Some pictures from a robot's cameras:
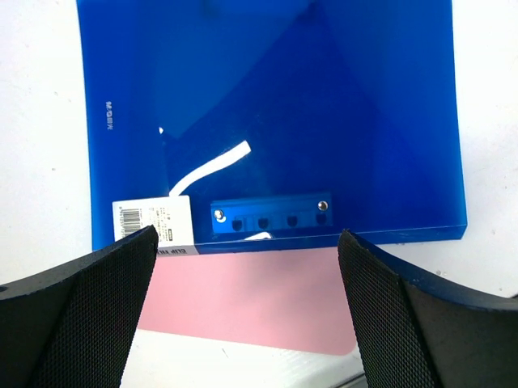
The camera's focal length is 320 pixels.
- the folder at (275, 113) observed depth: 26.4 cm
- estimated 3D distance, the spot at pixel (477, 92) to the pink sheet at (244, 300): 25.7 cm
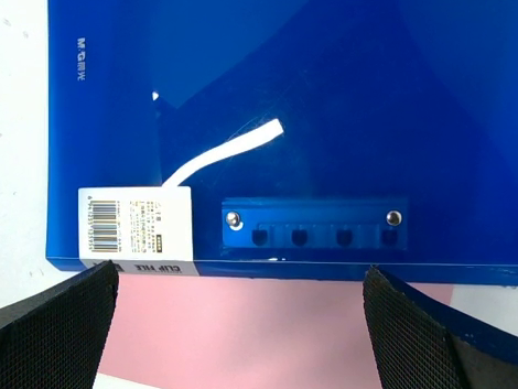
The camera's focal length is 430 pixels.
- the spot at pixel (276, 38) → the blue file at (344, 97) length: 5.0 cm
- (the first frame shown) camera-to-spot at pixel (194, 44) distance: 26.9 cm
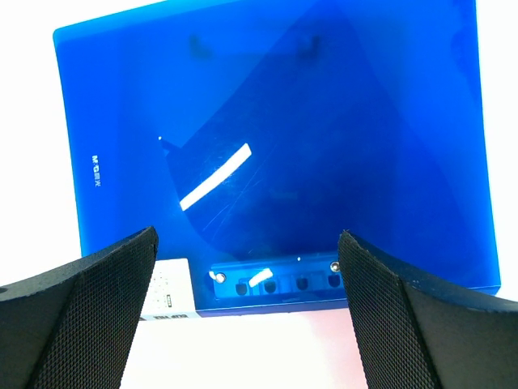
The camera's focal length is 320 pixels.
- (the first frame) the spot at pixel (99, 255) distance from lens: 10.6 cm
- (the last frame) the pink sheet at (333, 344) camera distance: 24.7 cm
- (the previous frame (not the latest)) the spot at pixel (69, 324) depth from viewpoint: 10.9 cm
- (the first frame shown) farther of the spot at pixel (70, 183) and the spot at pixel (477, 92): the spot at pixel (70, 183)
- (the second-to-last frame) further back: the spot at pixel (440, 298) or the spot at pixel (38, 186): the spot at pixel (38, 186)
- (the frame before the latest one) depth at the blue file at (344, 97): 23.4 cm
